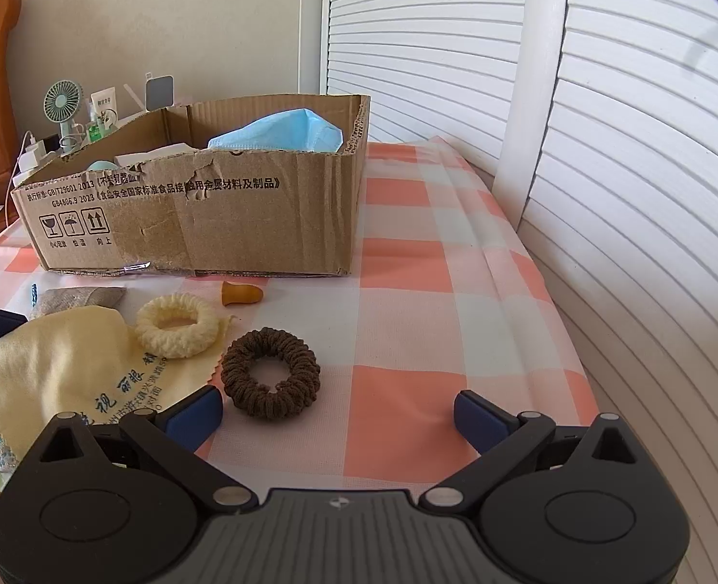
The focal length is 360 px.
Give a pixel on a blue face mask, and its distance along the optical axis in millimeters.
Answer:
(279, 132), 295 millimeters

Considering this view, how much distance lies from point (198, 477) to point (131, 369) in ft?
0.349

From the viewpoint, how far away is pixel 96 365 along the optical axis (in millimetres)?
124

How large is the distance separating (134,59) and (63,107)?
0.840 ft

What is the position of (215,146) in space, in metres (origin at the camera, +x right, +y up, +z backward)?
(-0.122, 0.127, -0.276)

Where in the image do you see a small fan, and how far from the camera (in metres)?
(64,103), 0.517 metres

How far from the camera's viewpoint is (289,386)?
14.2cm

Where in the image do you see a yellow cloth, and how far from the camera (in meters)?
(62,364), 0.116 meters

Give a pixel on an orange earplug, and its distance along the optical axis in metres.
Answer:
(243, 294), 0.194 metres

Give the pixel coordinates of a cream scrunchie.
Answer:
[178, 325]

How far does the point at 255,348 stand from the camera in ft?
0.518

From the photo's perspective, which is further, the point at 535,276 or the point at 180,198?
the point at 535,276

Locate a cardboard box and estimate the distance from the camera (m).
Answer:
(236, 219), 0.185 m

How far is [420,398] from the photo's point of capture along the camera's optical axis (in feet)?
0.498

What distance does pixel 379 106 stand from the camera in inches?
25.27

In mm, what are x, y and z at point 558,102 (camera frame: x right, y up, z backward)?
(179, 170, -253)

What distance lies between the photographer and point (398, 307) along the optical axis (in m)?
0.197

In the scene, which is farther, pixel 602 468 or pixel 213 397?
pixel 213 397

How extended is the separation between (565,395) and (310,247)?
15.6 cm

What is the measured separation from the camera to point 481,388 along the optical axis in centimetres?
15.6

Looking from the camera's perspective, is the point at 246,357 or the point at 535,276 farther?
the point at 535,276

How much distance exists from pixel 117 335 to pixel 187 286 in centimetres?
7.0

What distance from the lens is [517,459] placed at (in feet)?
0.223
